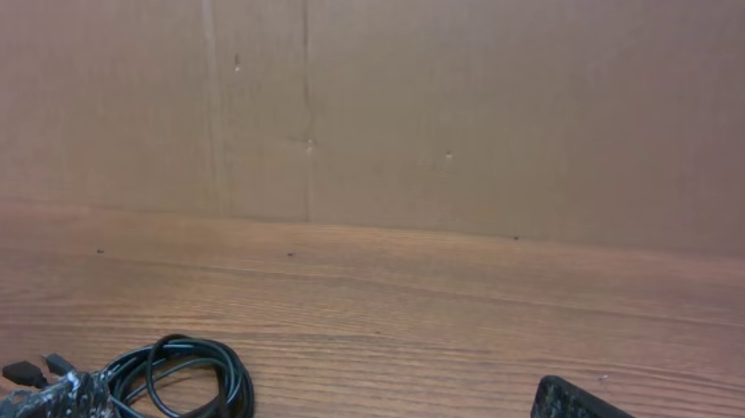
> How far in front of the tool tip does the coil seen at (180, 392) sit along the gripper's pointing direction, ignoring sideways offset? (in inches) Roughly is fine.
I'd say 8 in.
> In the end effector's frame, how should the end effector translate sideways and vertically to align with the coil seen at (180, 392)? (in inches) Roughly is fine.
The gripper should go 5 in to the left and 7 in down.
